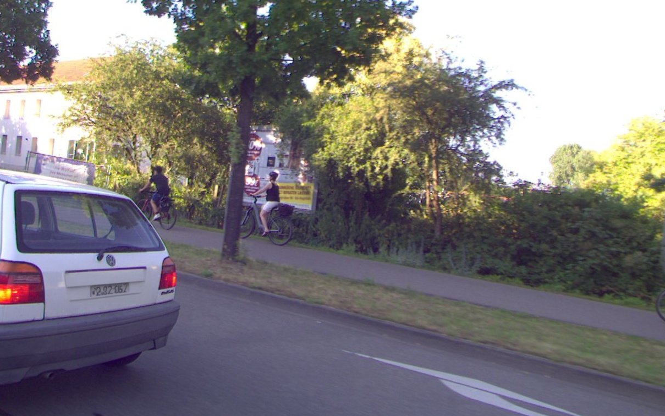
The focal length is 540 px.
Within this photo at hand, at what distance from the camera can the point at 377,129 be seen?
53.2 ft

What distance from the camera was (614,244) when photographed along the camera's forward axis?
45.8 ft

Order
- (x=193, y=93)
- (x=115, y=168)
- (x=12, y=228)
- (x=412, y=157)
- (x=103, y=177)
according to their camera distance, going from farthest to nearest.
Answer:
(x=115, y=168) > (x=103, y=177) > (x=412, y=157) > (x=193, y=93) > (x=12, y=228)

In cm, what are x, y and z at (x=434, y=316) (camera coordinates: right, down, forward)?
(146, 152, 816)

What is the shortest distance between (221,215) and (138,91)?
17.8 ft

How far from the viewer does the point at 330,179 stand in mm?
16937

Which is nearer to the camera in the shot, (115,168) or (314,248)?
(314,248)

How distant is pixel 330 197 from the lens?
16.6 metres

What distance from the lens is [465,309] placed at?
8.89m

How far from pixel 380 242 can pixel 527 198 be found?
165 inches

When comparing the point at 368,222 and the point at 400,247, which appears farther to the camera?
the point at 368,222

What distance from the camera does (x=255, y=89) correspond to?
9.80 metres

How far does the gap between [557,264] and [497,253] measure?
1447mm

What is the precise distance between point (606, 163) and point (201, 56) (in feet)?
62.2

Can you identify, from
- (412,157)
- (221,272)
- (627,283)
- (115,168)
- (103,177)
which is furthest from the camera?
(115,168)

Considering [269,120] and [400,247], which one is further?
[269,120]

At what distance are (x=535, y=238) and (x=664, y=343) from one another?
320 inches

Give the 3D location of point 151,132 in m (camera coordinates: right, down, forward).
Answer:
(-6.55, -2.61, 19.04)

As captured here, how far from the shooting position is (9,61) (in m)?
15.4

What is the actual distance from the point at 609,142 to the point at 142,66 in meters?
18.8

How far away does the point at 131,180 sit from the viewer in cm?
2237

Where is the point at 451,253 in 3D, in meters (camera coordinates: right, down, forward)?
(3.15, 1.17, 15.07)

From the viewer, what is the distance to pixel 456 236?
52.6 ft
